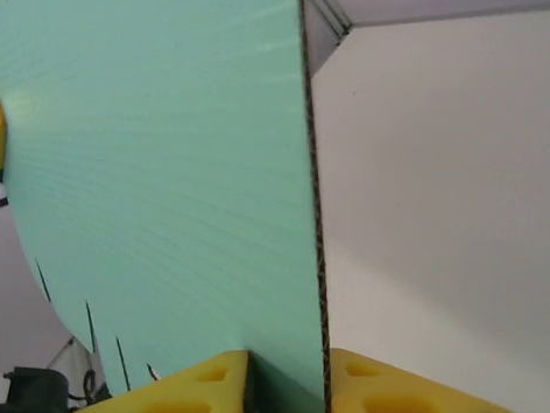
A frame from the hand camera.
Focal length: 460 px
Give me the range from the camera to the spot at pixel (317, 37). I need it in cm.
About 88.7 centimeters
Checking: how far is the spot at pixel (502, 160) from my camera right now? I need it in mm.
About 443 millimeters
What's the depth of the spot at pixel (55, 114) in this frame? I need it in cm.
About 17.0 centimeters
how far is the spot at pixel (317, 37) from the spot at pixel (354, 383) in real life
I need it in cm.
About 89.2 centimeters
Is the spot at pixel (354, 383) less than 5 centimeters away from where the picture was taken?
No
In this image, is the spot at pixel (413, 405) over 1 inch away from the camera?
Yes
